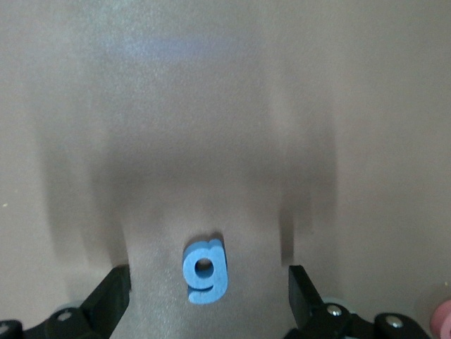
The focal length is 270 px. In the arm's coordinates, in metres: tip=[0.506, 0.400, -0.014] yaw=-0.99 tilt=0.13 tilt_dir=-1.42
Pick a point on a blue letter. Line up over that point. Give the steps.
Blue letter: at (207, 284)
Where the gripper would land: (209, 270)
Gap right in the image ≈ -0.002 m
Gap up in the image ≈ 0.001 m
Image right, in the arm's axes = (cos(yaw), sin(yaw)) = (cos(-0.99), sin(-0.99)) = (0.549, -0.836)
Image up, in the arm's axes = (-sin(yaw), cos(yaw)) = (0.836, 0.549)
Move = gap right * image right + gap up * image up = -0.002 * (0.549, -0.836) + 0.001 * (0.836, 0.549) = (0.000, 0.002) m
Goal = tip + move = (0.506, 0.400) + (0.000, 0.002) = (0.506, 0.402) m
Distance to move = sqrt(0.000^2 + 0.002^2) = 0.002 m
Lined up already (within 0.02 m)? 0.002 < 0.02, so yes
